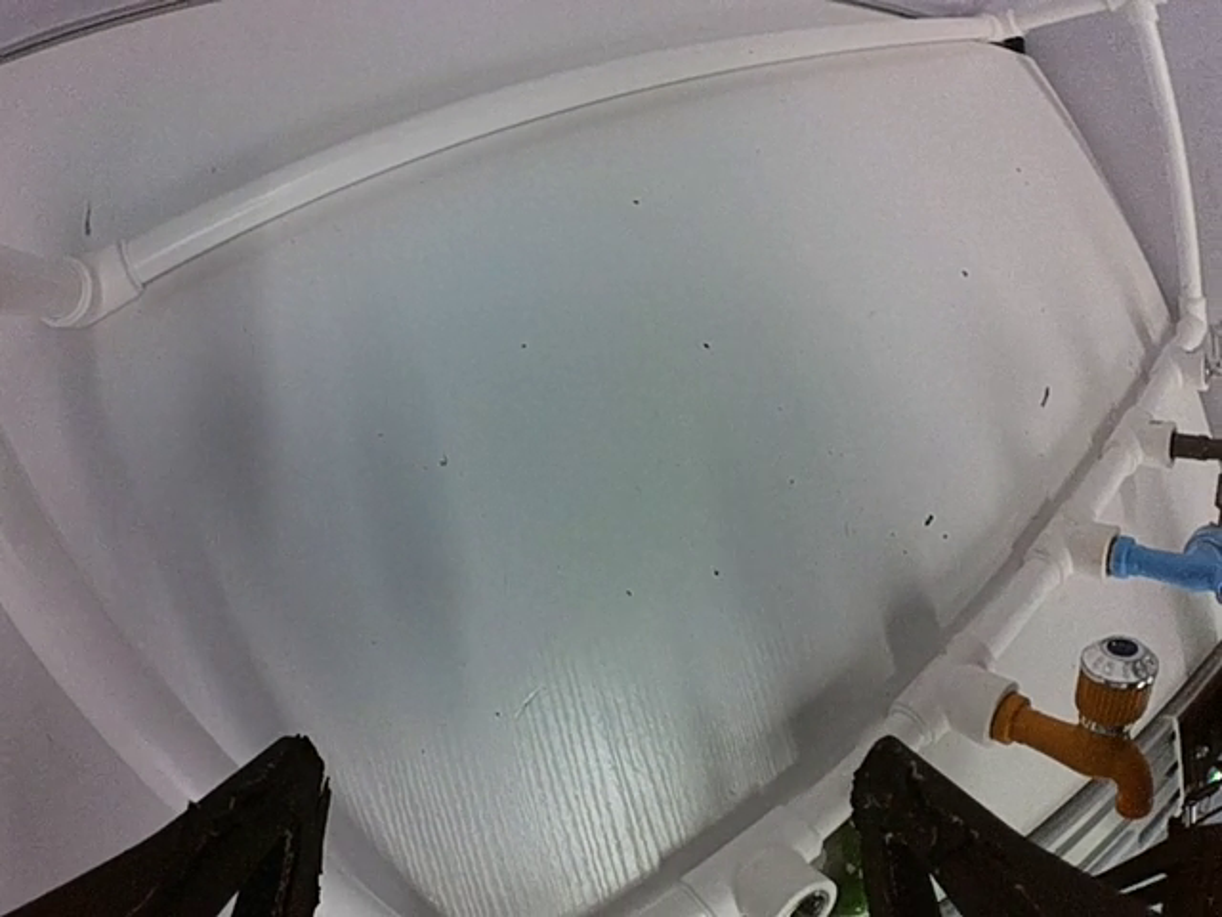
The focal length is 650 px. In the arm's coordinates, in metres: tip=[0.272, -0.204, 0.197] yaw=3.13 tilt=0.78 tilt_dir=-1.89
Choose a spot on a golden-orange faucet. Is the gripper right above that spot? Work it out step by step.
Golden-orange faucet: at (1098, 707)
Where the gripper would land: (475, 686)
Error right in the picture ~ 0.245 m
Error up in the picture ~ -0.027 m
Picture right, in the arm's axes = (cos(yaw), sin(yaw)) = (cos(3.13), sin(3.13)) = (-1.000, 0.012)
Picture up, in the arm's axes = (-sin(yaw), cos(yaw)) = (-0.012, -1.000)
Move = error right * picture right + error up * picture up = 0.245 * (-1.000, 0.012) + (-0.027) * (-0.012, -1.000) = (-0.245, 0.030) m
Target = tip + move = (0.272, -0.204) + (-0.245, 0.030) = (0.027, -0.174) m
Length of the move = sqrt((-0.245)**2 + 0.030**2) = 0.247 m
Lined up (within 0.02 m)? 0.247 >= 0.02, so no
